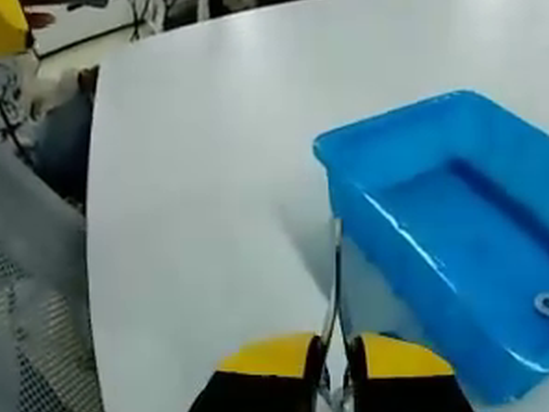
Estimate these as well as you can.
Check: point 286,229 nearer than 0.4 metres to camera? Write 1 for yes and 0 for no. 1
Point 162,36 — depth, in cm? about 64.0 centimetres
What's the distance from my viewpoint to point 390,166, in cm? about 24.0 centimetres
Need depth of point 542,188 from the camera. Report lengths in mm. about 191 millimetres
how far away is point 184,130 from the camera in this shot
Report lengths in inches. about 13.9 inches
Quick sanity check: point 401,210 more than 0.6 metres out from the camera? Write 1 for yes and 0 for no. 0
